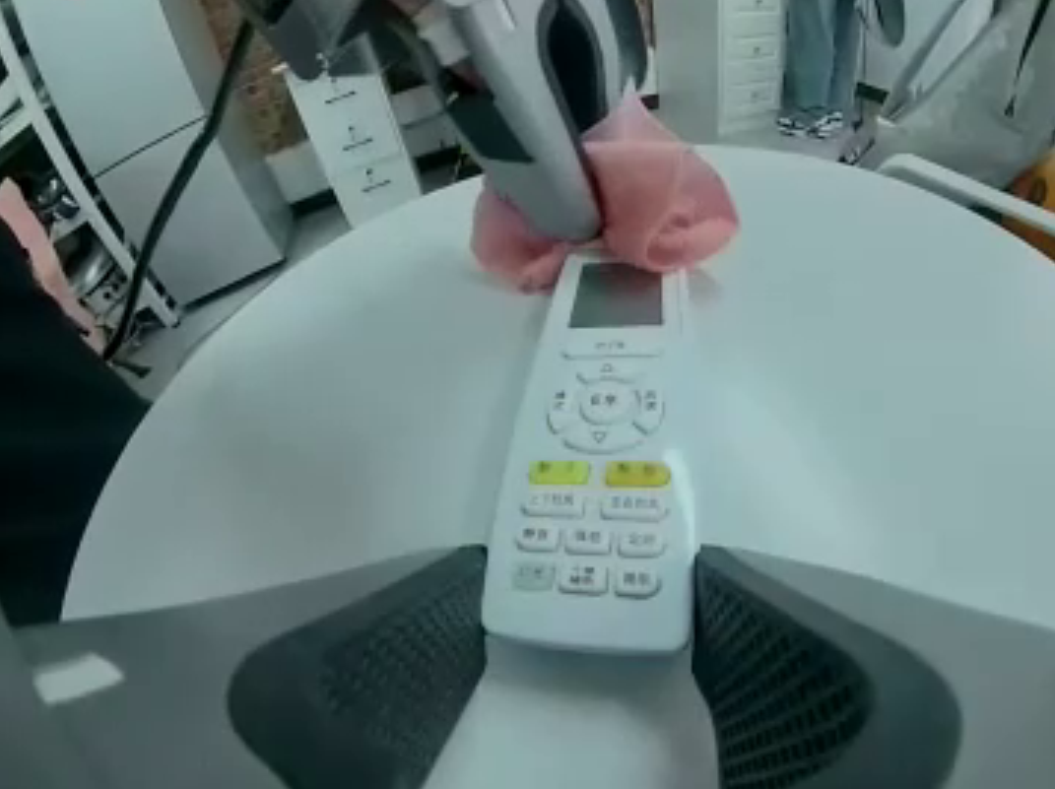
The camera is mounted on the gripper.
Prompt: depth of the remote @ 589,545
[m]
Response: 0.107m

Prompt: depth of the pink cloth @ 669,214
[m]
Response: 0.164m

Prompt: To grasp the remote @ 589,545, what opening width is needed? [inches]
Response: 1.9in

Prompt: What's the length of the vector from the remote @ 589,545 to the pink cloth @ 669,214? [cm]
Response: 11.8cm

